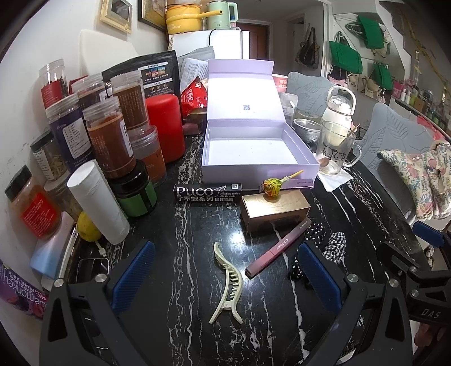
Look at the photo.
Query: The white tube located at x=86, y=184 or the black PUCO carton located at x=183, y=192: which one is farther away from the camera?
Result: the black PUCO carton
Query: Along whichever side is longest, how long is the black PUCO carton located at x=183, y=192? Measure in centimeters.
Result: Around 11.7 cm, longest side.
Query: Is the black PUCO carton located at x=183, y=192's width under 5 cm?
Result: yep
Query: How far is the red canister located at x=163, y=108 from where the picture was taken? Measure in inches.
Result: Around 12.1 in.
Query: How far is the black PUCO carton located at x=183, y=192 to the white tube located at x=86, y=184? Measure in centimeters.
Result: Close to 16.1 cm.
